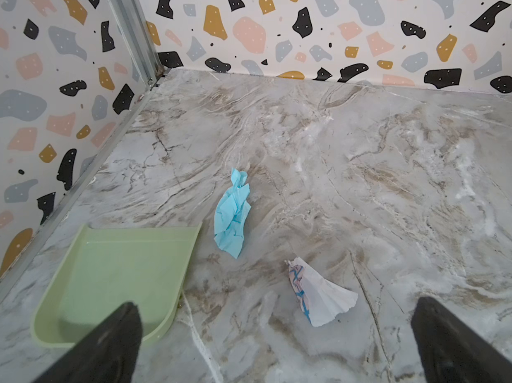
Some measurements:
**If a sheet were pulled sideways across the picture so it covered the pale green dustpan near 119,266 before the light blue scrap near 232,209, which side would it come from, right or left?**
left

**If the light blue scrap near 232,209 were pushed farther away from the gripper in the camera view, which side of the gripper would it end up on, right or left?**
left

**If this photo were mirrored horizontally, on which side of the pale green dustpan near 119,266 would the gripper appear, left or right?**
left

